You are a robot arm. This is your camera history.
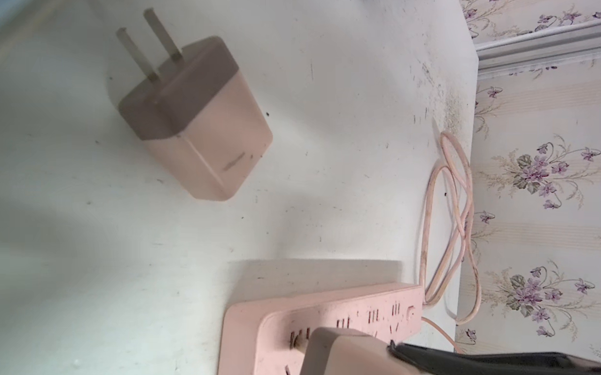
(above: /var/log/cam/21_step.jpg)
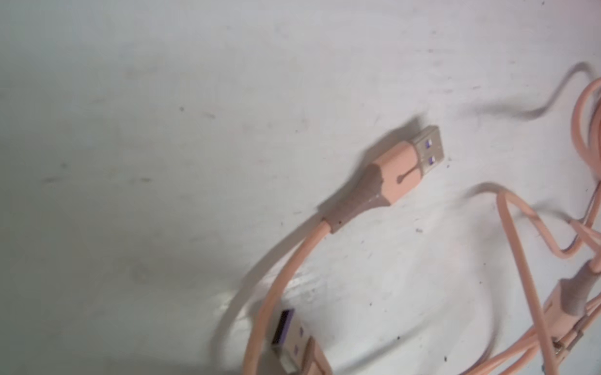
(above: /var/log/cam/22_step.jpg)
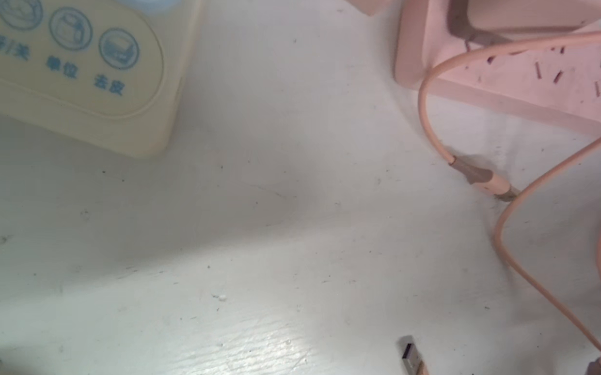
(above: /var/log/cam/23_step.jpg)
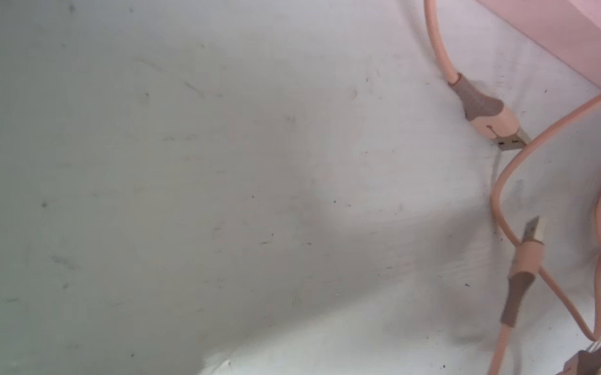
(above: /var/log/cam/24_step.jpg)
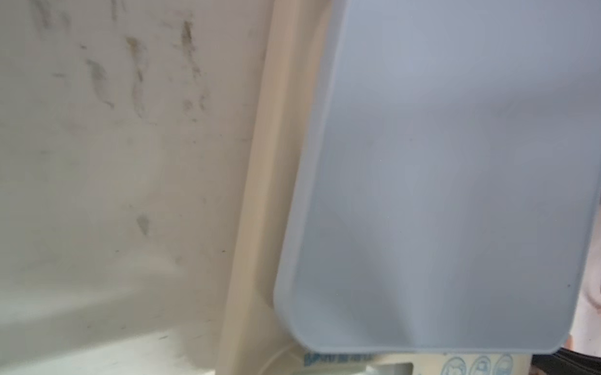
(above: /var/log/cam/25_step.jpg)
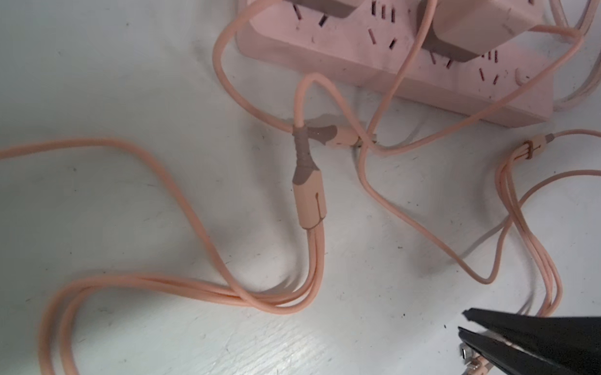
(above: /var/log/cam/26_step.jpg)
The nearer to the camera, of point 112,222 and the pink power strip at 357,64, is point 112,222.
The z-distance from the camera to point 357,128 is 185 millimetres.
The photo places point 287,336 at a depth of 170 millimetres.
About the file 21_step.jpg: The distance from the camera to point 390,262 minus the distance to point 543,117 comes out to -285 millimetres.
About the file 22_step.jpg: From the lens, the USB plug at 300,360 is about 91 millimetres away.
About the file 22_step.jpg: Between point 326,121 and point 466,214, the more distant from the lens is point 466,214.
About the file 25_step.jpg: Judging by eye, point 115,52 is 93 millimetres from the camera.
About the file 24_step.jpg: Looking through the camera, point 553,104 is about 163 millimetres away.
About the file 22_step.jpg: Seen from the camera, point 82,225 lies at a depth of 69 millimetres.
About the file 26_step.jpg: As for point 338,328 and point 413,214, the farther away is point 413,214.
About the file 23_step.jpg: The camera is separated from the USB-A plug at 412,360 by 174 millimetres.
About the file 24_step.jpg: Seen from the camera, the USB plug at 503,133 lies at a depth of 135 millimetres.
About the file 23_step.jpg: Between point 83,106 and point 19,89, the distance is 19 millimetres.
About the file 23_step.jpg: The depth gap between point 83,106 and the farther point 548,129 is 77 millimetres.
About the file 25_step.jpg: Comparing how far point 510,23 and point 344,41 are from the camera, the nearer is point 344,41.
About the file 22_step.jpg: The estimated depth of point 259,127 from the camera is 84 millimetres.
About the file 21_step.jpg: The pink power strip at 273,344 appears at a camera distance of 145 millimetres.
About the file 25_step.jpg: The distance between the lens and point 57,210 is 93 millimetres.
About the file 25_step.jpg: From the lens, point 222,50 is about 103 millimetres away.
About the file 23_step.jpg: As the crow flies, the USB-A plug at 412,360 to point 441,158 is 107 millimetres.
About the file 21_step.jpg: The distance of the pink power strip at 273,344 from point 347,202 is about 127 millimetres.
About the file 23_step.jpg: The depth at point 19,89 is 116 millimetres.
